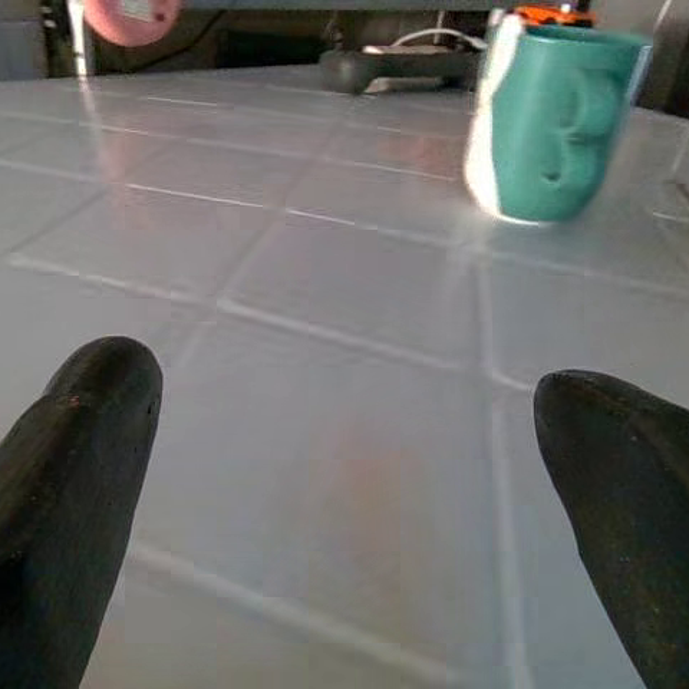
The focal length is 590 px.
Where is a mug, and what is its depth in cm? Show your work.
Location: (559, 86)
Edge pixels: (475, 110), (616, 135)
Size in pixels = √((616 - 475)² + (135 - 110)²) = 143 px
Actual size ≈ 7.1 cm
Distance = focal length × actual size / size in pixels = 590 × 7.1 / 143 = 29.3 cm
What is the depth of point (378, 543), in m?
0.151
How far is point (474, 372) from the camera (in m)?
0.213
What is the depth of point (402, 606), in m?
0.137
